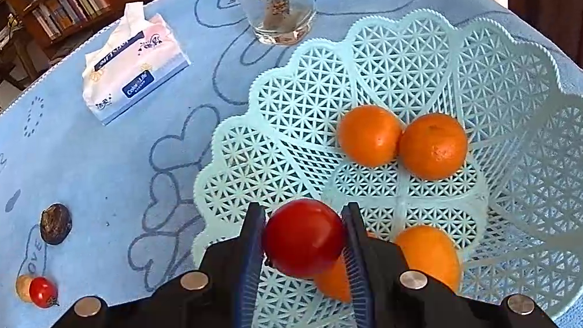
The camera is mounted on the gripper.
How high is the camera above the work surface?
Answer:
19.4 cm.
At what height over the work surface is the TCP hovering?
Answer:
7.8 cm.
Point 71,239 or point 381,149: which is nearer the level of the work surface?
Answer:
Point 71,239.
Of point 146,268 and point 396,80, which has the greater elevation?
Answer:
Point 396,80.
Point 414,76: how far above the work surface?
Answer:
2.5 cm.
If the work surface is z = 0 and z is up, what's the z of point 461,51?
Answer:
4.4 cm.
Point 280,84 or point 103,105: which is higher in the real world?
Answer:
Point 280,84.
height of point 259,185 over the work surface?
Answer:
2.0 cm.
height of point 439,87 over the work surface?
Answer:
2.3 cm.
